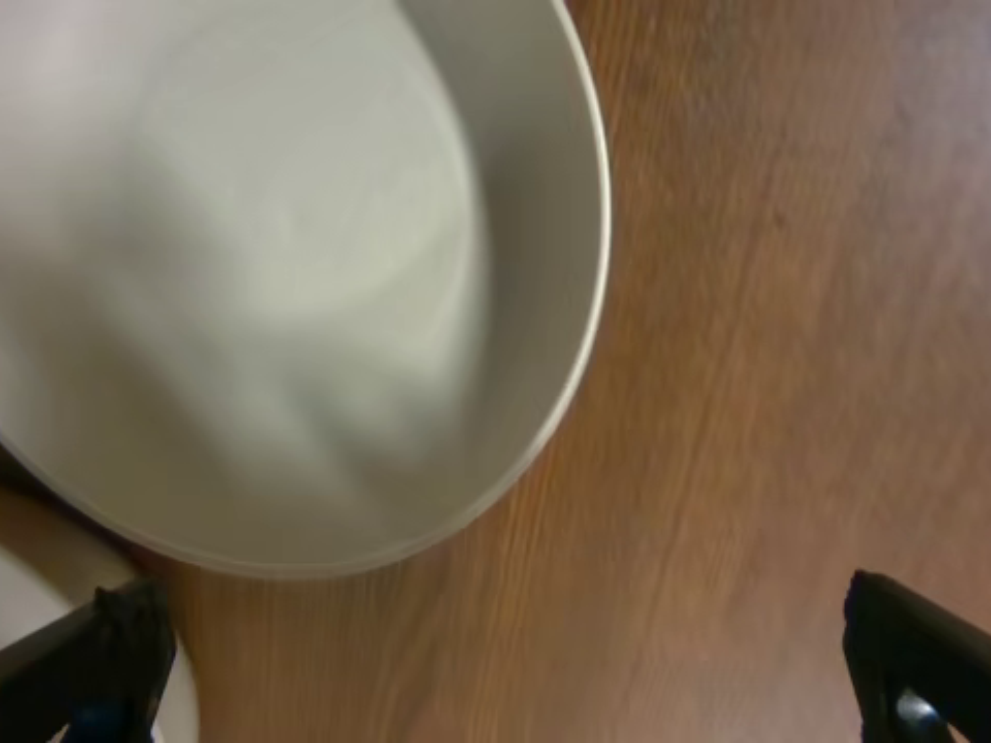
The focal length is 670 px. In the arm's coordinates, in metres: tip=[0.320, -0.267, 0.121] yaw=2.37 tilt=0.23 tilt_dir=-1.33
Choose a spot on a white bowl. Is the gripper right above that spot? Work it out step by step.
White bowl: pixel (242, 207)
Where the gripper would land: (570, 361)
Gap right in the image ≈ -0.108 m
Gap up in the image ≈ 0.045 m
Image right, in the arm's axes = (cos(yaw), sin(yaw)) = (cos(2.37), sin(2.37)) = (-0.717, 0.697)
Image up, in the arm's axes = (-sin(yaw), cos(yaw)) = (-0.697, -0.717)
Move = gap right × image right + gap up × image up = -0.108 × (-0.717, 0.697) + 0.045 × (-0.697, -0.717) = (0.046, -0.108) m
Target = tip + move = (0.320, -0.267) + (0.046, -0.108) = (0.366, -0.375) m
Distance to move = √(0.046² + (-0.108)²) = 0.117 m
Lined up (within 0.02 m)? 0.117 ≥ 0.02, so no
